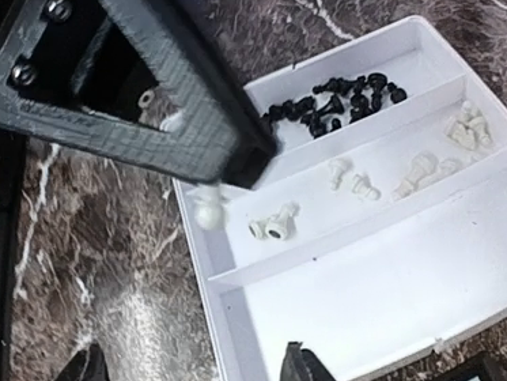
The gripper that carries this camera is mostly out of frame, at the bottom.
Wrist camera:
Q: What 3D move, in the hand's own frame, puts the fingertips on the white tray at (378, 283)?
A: The fingertips will meet the white tray at (378, 283) after a gripper-frame move of 132 mm right, 140 mm down and 168 mm forward.
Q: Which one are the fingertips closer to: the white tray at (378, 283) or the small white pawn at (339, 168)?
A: Between the white tray and the small white pawn at (339, 168), the end effector is closest to the white tray.
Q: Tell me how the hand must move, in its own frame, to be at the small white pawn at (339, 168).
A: The fingertips will meet the small white pawn at (339, 168) after a gripper-frame move of 119 mm right, 96 mm down and 261 mm forward.
